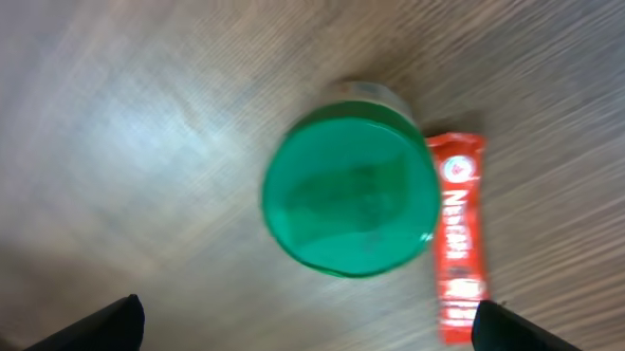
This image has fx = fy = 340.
Robot self-check: advance 2 inches in gripper direction; still short of the red-and-white packet at pixel (457, 148)? Reply YES or NO.
Answer:
YES
How far is the red-and-white packet at pixel (457, 148) displaced sideways from the gripper fingers in inches?
Answer:
right: 3.2
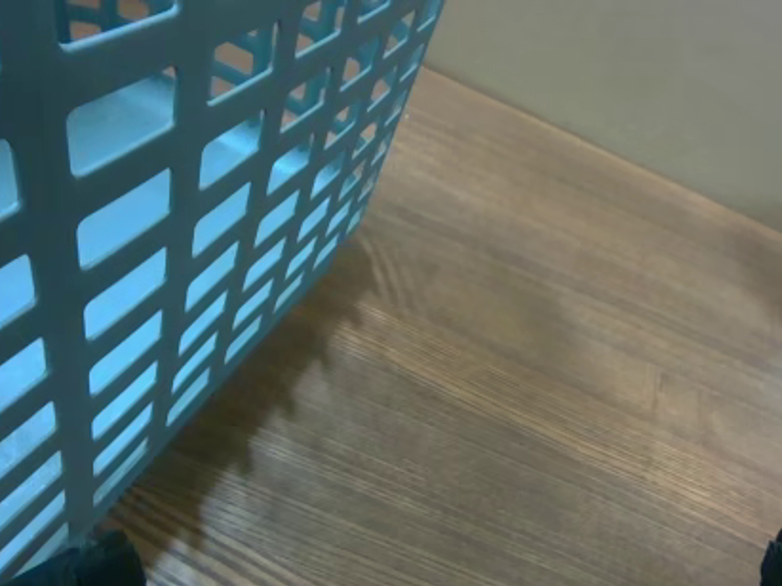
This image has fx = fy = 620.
Robot self-check: advance 0.5 inches in gripper direction; still short of the basket at pixel (37, 103)? Reply YES or NO.
Answer:
YES
How far is the basket at pixel (37, 103) displaced sideways from the gripper fingers in inches?
Answer:
left: 2.4
